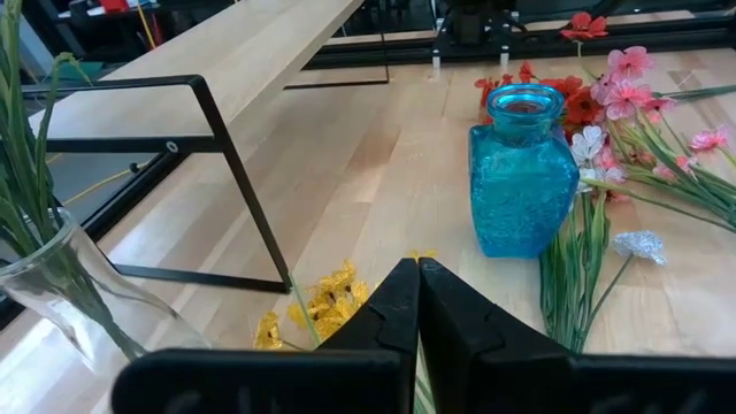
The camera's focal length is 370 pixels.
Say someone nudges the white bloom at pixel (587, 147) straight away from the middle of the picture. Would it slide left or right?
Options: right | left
right
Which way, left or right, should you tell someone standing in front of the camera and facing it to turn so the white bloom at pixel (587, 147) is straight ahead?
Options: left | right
left
